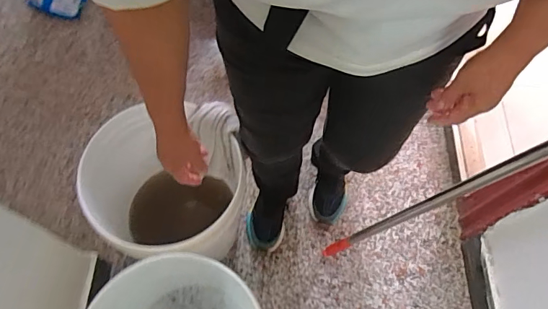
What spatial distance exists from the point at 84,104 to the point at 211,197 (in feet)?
1.751

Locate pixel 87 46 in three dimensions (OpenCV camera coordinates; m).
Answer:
(-0.620, -0.358, 1.368)

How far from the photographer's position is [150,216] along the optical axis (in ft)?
3.337

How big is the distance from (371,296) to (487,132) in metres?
0.611

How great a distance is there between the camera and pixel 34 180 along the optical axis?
1.151m

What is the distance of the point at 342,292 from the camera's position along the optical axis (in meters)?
1.048

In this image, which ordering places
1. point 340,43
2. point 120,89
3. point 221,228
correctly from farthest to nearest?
point 120,89, point 221,228, point 340,43

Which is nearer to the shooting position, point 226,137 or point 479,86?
point 479,86

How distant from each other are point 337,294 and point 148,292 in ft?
1.510

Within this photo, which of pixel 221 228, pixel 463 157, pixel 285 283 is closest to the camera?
pixel 221 228

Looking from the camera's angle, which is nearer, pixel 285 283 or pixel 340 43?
pixel 340 43

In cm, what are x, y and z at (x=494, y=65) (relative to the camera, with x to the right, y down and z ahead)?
(23.7, -9.6, 44.2)

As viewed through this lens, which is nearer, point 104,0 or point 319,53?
point 104,0

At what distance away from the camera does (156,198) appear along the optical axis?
104.2cm

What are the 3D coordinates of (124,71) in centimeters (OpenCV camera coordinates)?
(-48.1, -26.8, 132.4)

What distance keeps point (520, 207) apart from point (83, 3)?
142.6cm

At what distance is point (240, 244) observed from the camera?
1.091m

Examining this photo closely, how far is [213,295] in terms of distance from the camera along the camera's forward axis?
0.941 m

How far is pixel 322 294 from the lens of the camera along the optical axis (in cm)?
104.6

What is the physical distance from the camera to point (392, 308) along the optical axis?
3.420ft

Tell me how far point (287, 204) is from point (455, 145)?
0.519 m

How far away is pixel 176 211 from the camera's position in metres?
1.045

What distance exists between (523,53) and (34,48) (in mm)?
1415
